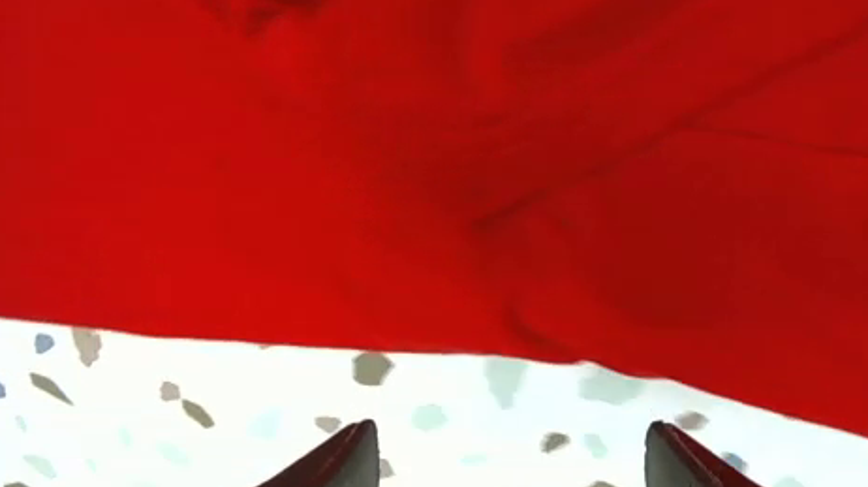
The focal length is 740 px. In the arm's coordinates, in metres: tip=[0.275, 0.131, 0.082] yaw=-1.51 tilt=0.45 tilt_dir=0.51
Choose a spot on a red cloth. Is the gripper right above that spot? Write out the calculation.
Red cloth: at (758, 145)
Going straight down, the gripper lands at: (562, 304)
Offset right in the image ≈ 0.046 m
Offset up in the image ≈ 0.046 m
Image right, in the arm's axes = (cos(yaw), sin(yaw)) = (cos(-1.51), sin(-1.51)) = (0.061, -0.998)
Image up, in the arm's axes = (-sin(yaw), cos(yaw)) = (0.998, 0.061)
Move = offset right * image right + offset up * image up = 0.046 * (0.061, -0.998) + 0.046 * (0.998, 0.061) = (0.049, -0.043) m
New position = tip + move = (0.275, 0.131) + (0.049, -0.043) = (0.324, 0.088) m
Distance to move = sqrt(0.049^2 + (-0.043)^2) = 0.065 m
Lined up (within 0.02 m)? 0.065 >= 0.02, so no
